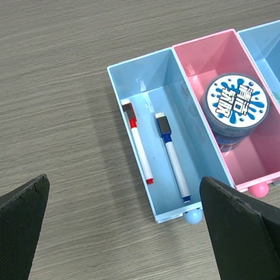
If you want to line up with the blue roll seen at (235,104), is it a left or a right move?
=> Right.
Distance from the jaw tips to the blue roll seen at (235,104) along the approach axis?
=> 11.0 centimeters.
